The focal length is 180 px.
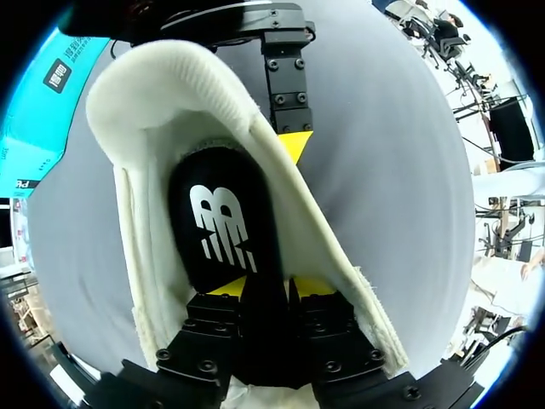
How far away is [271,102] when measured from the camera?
0.270 ft

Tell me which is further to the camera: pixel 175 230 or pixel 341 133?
pixel 341 133

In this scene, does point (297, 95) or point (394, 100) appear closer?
point (297, 95)

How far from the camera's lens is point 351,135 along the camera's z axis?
0.480ft

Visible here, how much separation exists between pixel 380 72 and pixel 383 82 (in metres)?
0.02

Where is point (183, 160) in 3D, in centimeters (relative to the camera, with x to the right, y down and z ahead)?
(-5.4, -3.0, 10.0)

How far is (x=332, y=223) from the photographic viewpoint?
0.468ft

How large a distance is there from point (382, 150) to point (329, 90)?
8.1 centimetres

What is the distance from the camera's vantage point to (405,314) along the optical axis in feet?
0.50

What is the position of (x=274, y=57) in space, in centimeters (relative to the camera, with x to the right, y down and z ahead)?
(0.2, -7.8, 6.8)

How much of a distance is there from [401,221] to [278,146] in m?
0.16

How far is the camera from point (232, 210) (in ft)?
0.34

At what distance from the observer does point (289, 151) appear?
98 mm

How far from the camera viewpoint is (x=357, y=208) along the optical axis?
0.476 ft

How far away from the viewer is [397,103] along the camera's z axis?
6.07 inches

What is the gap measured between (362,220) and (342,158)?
0.06 metres

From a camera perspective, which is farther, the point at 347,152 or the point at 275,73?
the point at 347,152

